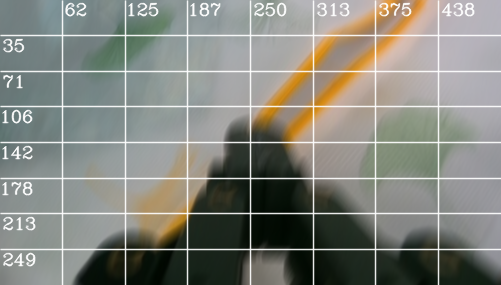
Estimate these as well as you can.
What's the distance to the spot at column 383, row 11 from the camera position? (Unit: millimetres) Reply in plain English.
Roughly 187 millimeters from the viewpoint.
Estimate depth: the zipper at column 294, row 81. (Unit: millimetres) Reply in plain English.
Roughly 166 millimeters.
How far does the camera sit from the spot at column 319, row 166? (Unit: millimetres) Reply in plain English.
142 millimeters, roughly.
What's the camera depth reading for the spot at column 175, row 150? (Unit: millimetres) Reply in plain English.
I'd say 152 millimeters.
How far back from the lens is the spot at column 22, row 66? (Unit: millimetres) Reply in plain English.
It's about 178 millimeters away.
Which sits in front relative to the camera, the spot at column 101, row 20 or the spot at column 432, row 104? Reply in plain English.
It's the spot at column 432, row 104.
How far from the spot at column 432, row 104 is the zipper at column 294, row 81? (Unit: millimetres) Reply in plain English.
Around 69 millimeters, point to point.
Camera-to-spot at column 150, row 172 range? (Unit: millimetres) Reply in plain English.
The depth is 147 millimeters.
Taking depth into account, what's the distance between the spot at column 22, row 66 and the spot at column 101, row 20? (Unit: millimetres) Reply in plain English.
About 57 millimeters.
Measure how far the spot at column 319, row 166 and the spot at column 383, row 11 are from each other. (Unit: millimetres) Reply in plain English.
I get 114 millimeters.
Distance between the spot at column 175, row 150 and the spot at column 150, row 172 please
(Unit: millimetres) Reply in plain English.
My estimate is 17 millimeters.
